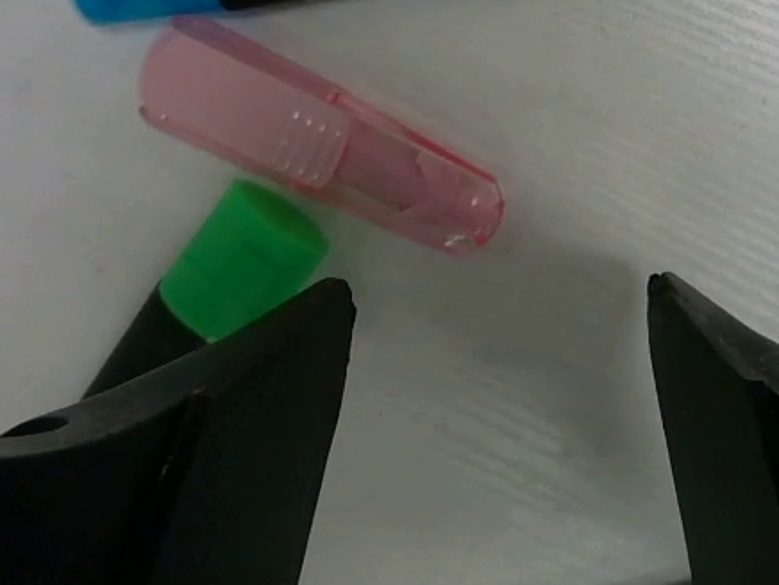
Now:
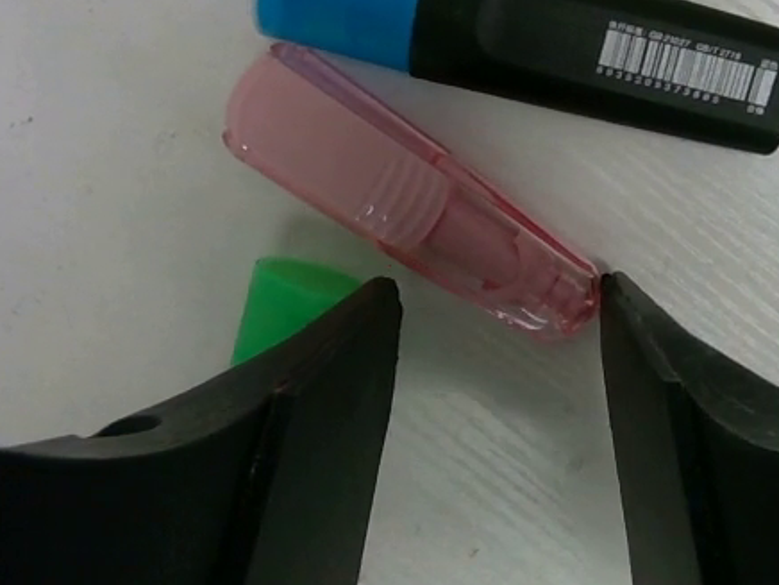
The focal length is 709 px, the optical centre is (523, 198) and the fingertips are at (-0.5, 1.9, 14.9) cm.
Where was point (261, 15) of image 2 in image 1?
[83, 7]
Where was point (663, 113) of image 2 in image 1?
out of view
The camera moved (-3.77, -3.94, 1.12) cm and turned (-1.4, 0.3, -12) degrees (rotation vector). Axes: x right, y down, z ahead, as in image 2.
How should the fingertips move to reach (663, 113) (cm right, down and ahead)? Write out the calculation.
Match in image 1: out of view, so can't triangulate
Depth ≈ 13.4 cm
Right of the camera = (x - centre x) · depth / focal length = (663 - 523) · 13.4 / 709 = 2.6 cm
Down from the camera = (y - centre y) · depth / focal length = (113 - 198) · 13.4 / 709 = -1.6 cm
Offset = (right, down, depth) - fingertips = (2.6, -1.6, 13.4) - (-0.5, 1.9, 14.9) = (3.1, -3.5, -1.5) cm
Between the fingers? no
